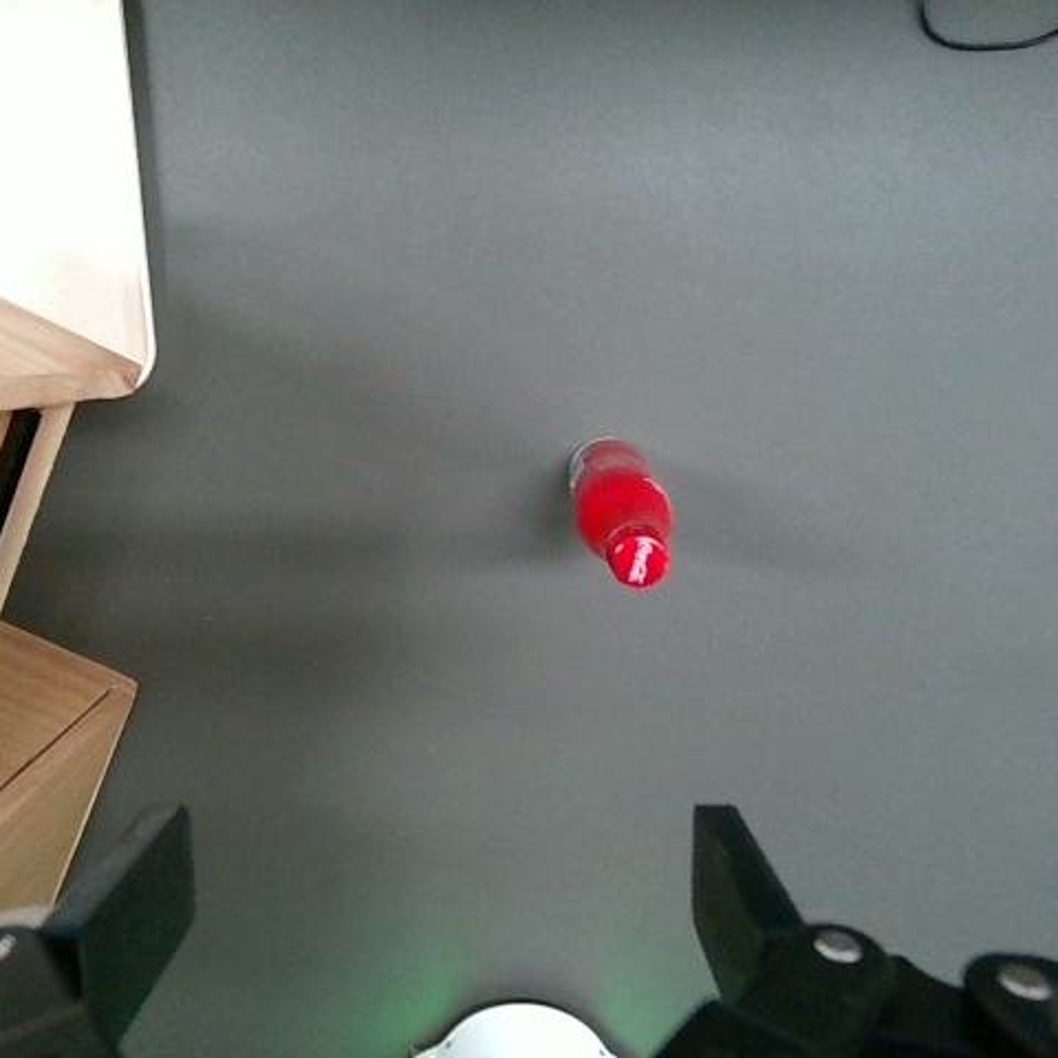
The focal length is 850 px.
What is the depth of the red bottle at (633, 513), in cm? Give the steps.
True span ≈ 5.3 cm
Endpoints: (574, 513), (671, 513)
Span in pixels = 671 - 574 = 97 px
Distance from the camera = focal length × true span / span in pixels = 850 × 5.3 / 97 = 46.4 cm
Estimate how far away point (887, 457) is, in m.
0.566
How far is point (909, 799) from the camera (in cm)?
63.4
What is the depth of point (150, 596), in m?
0.615
